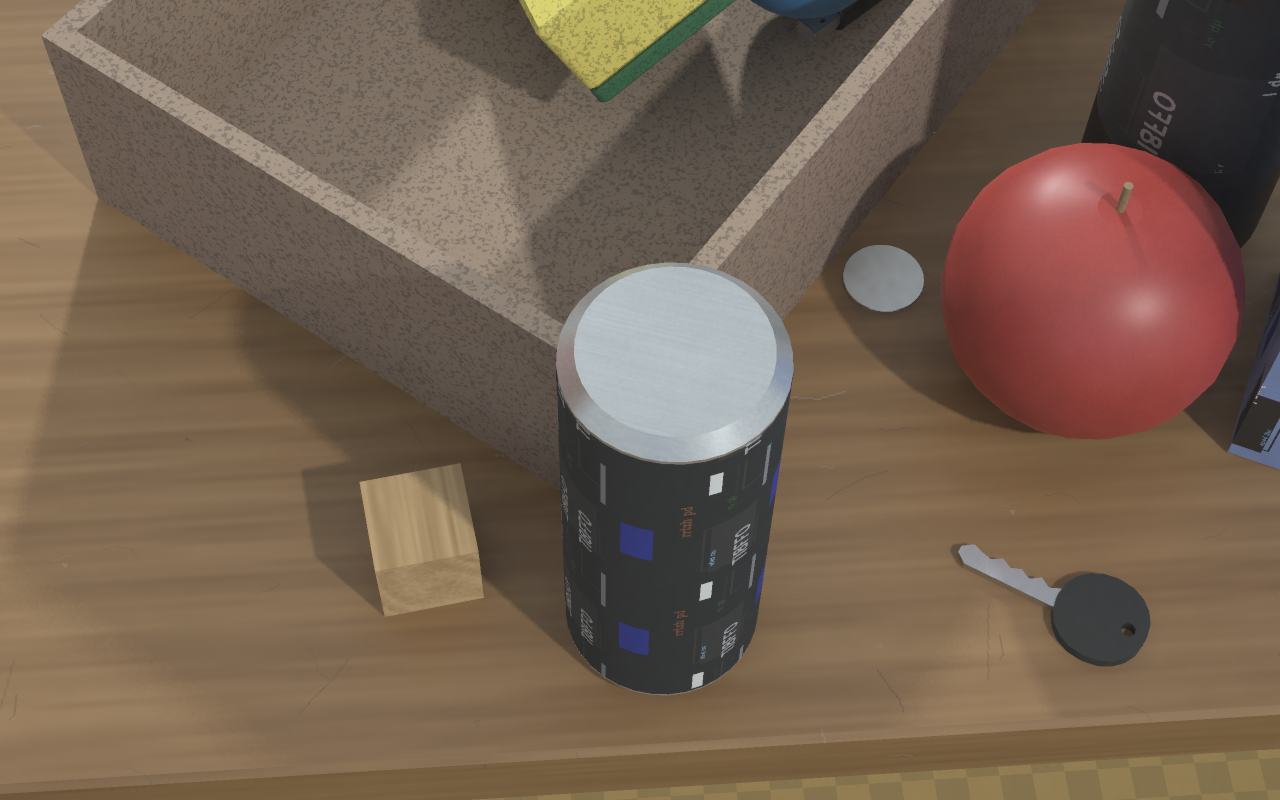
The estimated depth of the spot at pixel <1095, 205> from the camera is 21.3 inches.
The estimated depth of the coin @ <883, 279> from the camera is 24.4 inches.
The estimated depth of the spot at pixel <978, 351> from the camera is 21.9 inches.
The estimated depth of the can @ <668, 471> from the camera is 17.3 inches.
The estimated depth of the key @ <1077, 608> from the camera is 22.0 inches.
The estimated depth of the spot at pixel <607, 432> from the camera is 17.2 inches.
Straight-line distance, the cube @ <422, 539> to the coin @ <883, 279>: 6.7 inches.
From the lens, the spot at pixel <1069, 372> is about 21.3 inches away.
